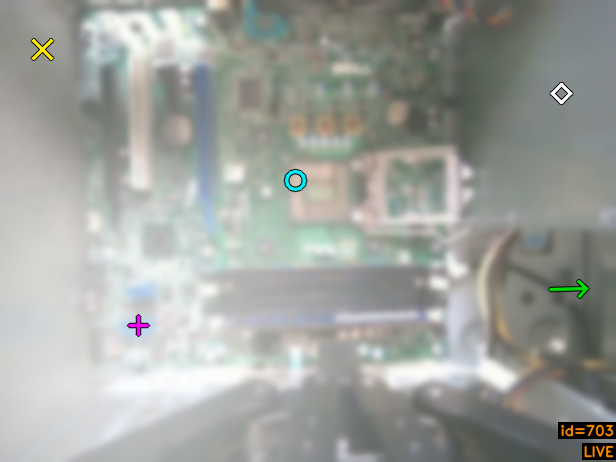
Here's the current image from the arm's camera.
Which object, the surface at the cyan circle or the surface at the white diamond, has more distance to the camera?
The surface at the cyan circle
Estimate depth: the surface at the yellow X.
~22.1 centimetres
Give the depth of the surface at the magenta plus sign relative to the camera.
~25.6 centimetres
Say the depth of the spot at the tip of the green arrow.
~27.5 centimetres
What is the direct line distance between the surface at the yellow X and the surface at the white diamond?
~27.4 centimetres
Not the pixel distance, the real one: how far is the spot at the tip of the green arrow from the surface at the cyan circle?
~22.6 centimetres
